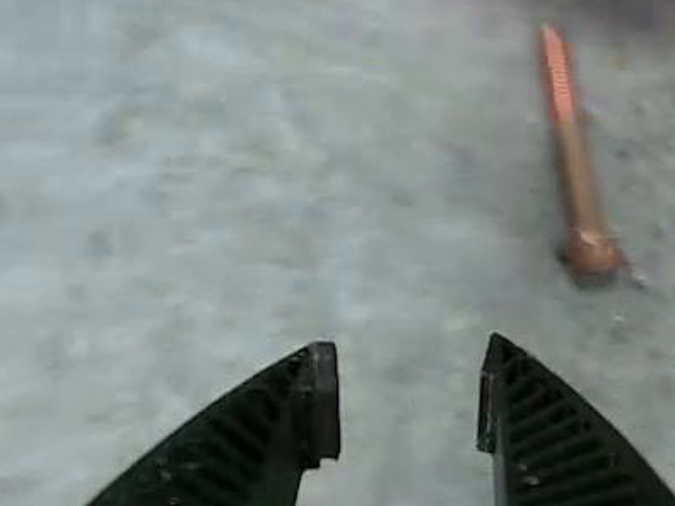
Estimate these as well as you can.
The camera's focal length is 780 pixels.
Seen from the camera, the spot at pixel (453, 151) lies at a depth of 23 cm.
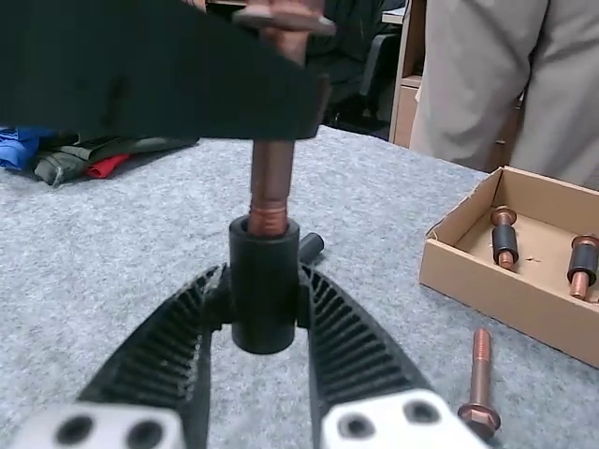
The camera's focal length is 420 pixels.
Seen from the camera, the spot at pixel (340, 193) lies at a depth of 43 cm.
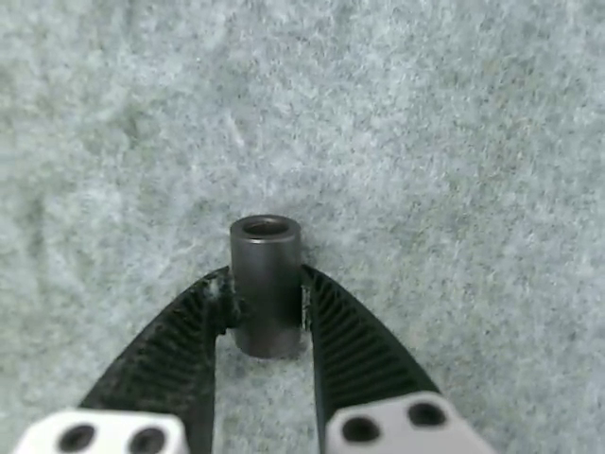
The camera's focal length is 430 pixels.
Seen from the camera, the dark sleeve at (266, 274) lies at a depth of 11 cm.
